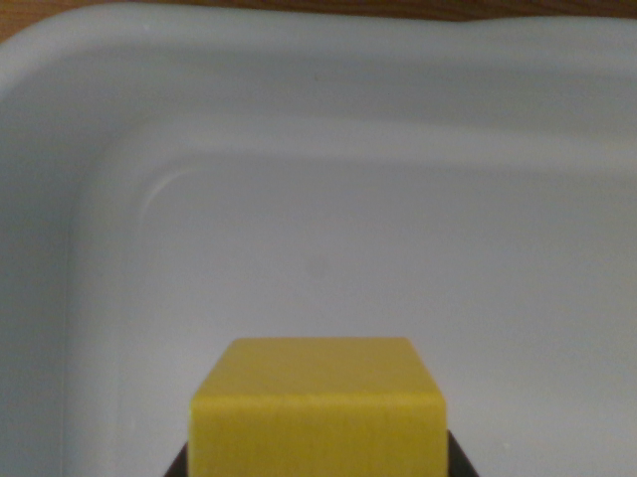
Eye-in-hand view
Prompt: Is it more than 5 in from the camera to the spot at (159,48)? Reply YES or NO.
Response: YES

Prompt: depth of the spot at (133,62)
(in inches) Use a full sentence.
Response: In camera coordinates, the spot at (133,62) has a depth of 11 in.

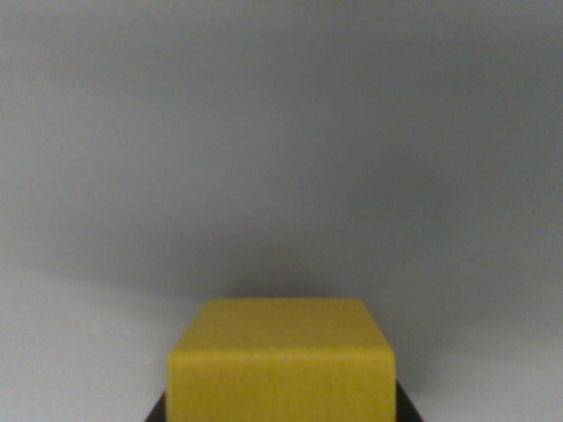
Prompt: Is it more than 2.6 in from the camera to the spot at (317,375)? Reply YES or NO.
Response: YES

Prompt: depth of the spot at (75,340)
(in inches) Use a full sentence.
Response: In camera coordinates, the spot at (75,340) has a depth of 6 in.

